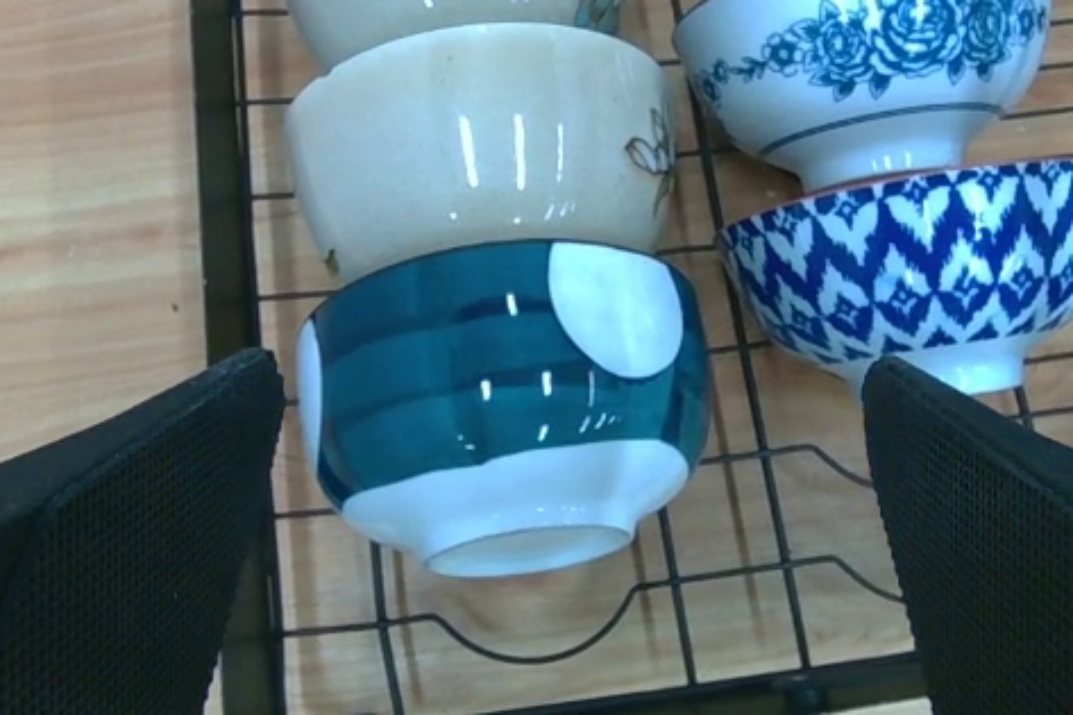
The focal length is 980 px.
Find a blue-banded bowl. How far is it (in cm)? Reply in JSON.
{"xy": [502, 357], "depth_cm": 22.5}
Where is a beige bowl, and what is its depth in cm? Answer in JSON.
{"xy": [484, 135], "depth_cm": 24.4}
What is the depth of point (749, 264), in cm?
28.1
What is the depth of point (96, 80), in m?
0.370
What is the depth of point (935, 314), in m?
0.251
